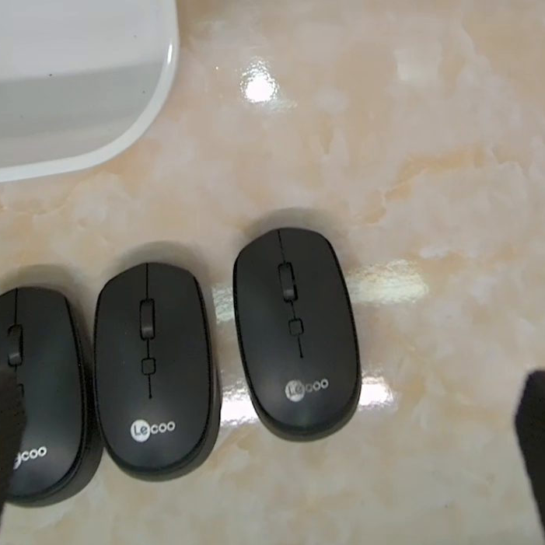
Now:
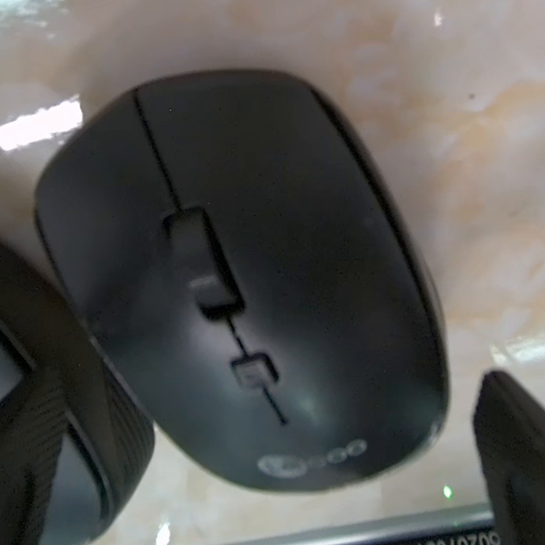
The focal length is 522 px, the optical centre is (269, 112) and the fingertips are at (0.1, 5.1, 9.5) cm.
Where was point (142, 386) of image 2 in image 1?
[247, 335]
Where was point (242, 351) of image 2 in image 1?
[293, 317]
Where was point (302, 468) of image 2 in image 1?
[302, 393]
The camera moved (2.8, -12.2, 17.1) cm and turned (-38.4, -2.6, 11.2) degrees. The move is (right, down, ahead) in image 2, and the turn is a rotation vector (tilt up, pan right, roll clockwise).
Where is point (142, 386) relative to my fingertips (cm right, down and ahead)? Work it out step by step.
Same point in image 1: (247, 335)
Lens distortion: small
Without the rotation = (247, 335) rotated by (38.4, 2.6, -11.2) degrees = (279, -31)
Shift in y = -31 - 386 = -417 px
Pixels from centre = -31 - 112 = -143 px
Depth = (focal length * move down - pixels from centre * move ahead) / shift = (522 * (-12.2) - (-143) * 17.1) / (-417) = (-6368.4 - (-2445.3)) / (-417) = -3923.1 / (-417) = 9.4 cm
Right of the camera: about -2.3 cm
Down from the camera: about 4.6 cm
Offset = (right, down, depth) - fingertips = (-2.3, 4.6, 9.4) - (0.1, 5.1, 9.5) = (-2.4, -0.5, -0.1) cm
Between the fingers? maybe
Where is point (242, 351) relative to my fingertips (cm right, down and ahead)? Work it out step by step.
Same point in image 1: (293, 317)
Lens distortion: small
Without the rotation = (293, 317) rotated by (38.4, 2.6, -11.2) degrees = (320, -56)
Shift in y = -56 - 351 = -407 px
Pixels from centre = -56 - 112 = -168 px
Depth = (focal length * move down - pixels from centre * move ahead) / shift = (522 * (-12.2) - (-168) * 17.1) / (-407) = (-6368.4 - (-2872.8)) / (-407) = -3495.6 / (-407) = 8.6 cm
Right of the camera: about -0.4 cm
Down from the camera: about 3.7 cm
Offset = (right, down, depth) - fingertips = (-0.4, 3.7, 8.6) - (0.1, 5.1, 9.5) = (-0.5, -1.4, -0.9) cm
Between the fingers? maybe
